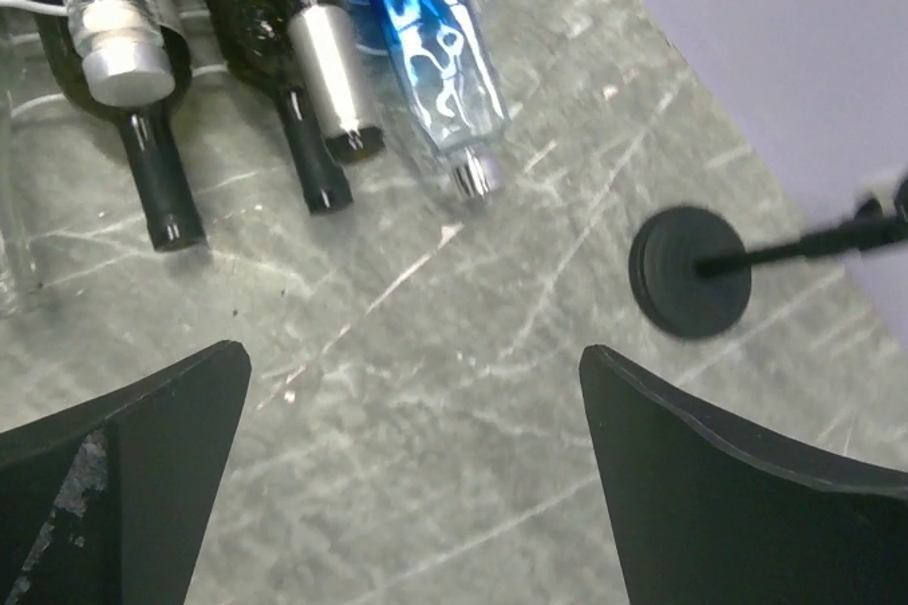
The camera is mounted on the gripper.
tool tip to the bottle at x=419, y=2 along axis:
29.5 cm
